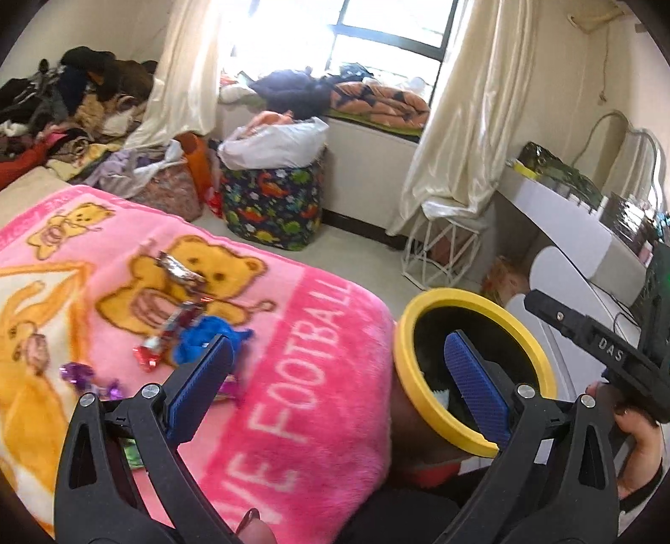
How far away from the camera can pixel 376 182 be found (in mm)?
1384

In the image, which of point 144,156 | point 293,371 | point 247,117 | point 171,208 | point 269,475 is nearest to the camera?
point 269,475

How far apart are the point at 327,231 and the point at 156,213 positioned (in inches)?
46.86

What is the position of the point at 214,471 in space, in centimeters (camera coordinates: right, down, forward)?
(-9.4, 15.6, 14.1)

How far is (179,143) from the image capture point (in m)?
1.12

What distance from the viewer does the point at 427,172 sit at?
1187mm

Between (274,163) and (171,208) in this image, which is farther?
(171,208)

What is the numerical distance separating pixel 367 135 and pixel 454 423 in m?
1.38

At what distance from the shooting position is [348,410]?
229mm

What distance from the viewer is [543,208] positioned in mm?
685

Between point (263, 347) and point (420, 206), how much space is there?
1177 millimetres

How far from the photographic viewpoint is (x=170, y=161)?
104.8cm

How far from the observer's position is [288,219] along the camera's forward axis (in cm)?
117.3

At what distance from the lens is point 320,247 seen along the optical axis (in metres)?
1.39

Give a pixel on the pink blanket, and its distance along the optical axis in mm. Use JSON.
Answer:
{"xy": [315, 357], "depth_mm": 267}

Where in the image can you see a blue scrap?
(208, 335)

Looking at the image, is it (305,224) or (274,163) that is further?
(305,224)

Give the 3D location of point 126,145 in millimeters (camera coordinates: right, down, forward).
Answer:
(-1182, -710, 983)

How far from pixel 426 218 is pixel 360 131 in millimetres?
582
